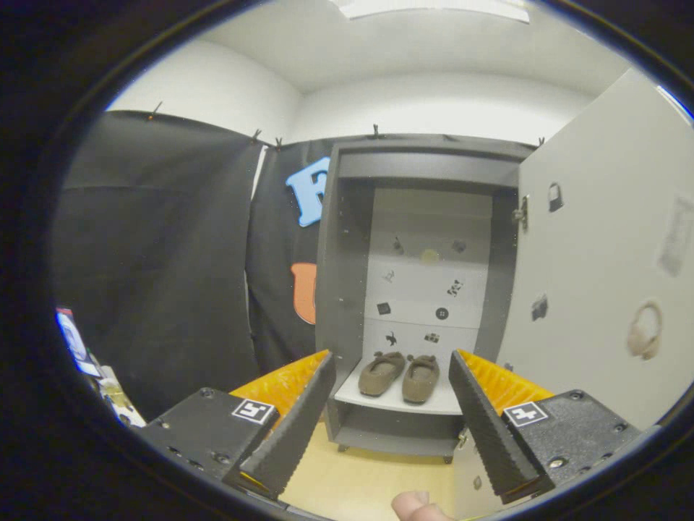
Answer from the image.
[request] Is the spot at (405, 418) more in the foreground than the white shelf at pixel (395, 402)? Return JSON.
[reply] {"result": false}
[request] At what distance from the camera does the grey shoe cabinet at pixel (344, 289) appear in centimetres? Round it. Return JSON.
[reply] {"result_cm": 52}
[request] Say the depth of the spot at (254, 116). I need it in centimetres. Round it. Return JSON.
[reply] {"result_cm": 121}
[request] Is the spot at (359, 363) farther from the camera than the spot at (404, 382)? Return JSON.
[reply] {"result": true}
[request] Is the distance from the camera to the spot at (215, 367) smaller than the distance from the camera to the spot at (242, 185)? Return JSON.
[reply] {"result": true}
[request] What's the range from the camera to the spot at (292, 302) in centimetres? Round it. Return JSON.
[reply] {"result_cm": 100}
